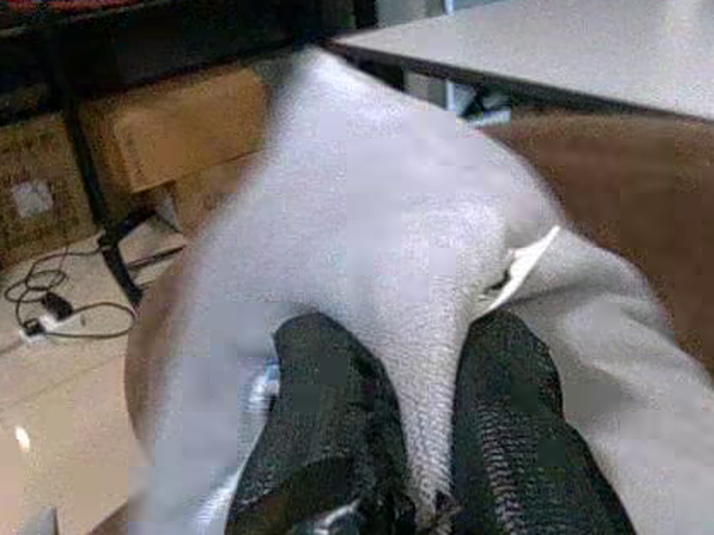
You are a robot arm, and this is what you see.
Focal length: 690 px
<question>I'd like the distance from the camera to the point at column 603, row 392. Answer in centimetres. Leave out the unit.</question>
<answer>12.0</answer>
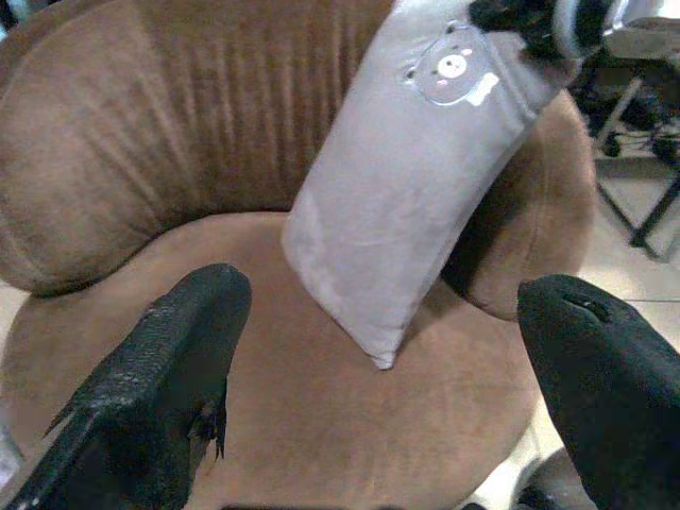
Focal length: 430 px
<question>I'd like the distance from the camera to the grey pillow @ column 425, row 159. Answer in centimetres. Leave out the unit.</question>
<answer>46.5</answer>
